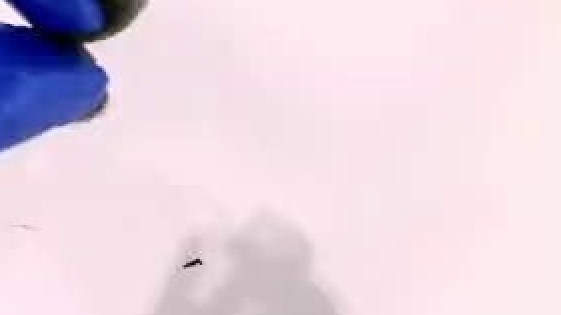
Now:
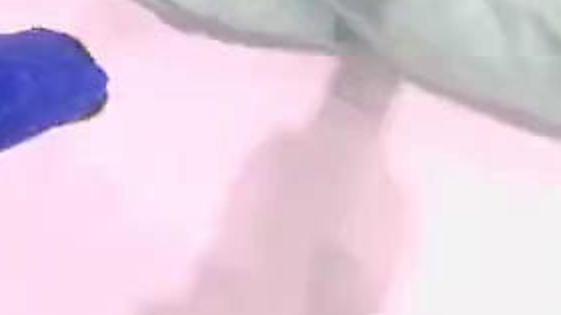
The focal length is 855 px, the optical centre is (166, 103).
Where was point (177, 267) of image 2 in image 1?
[346, 130]
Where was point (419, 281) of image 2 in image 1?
out of view
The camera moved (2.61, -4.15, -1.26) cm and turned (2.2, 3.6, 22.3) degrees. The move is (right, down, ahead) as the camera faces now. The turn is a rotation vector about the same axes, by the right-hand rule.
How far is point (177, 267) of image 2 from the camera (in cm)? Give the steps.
Same point in image 1: (346, 130)
Lens distortion: too large to triangulate
Depth by eye ~ 20.0 cm
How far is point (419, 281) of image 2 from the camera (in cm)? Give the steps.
Same point in image 1: out of view, so can't triangulate
Depth by eye ~ 16.5 cm
